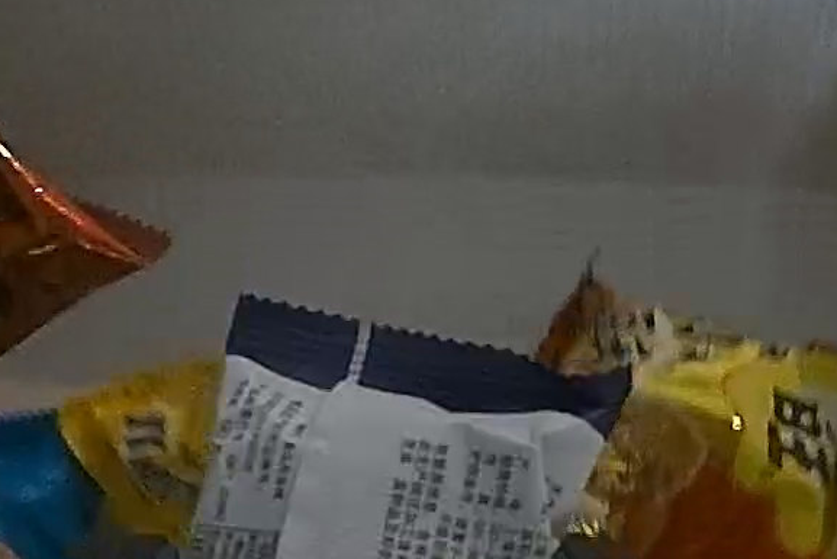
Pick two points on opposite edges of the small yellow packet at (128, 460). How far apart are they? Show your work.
True size ≈ 3.7 cm
Endpoints: (118, 522), (143, 371)
Size in the image = √((143 - 118)² + (522 - 371)²) = 153 px
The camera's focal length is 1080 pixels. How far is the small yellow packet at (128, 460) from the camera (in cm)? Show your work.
Depth = focal length · true size / size in the image = 1080 · 3.7 / 153 = 26.1 cm
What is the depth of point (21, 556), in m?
0.237
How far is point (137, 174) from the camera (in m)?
0.337
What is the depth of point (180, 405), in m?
0.248
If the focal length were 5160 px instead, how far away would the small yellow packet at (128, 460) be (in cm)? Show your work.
Depth = focal length · true size / size in the image = 5160 · 3.7 / 153 = 124.8 cm
